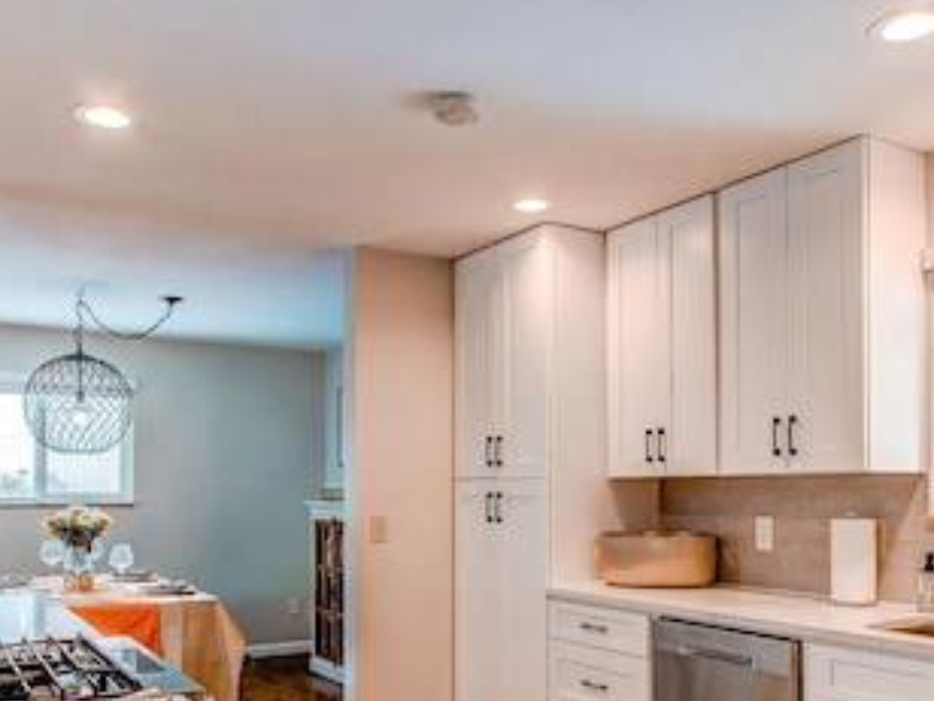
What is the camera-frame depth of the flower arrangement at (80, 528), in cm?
495.7
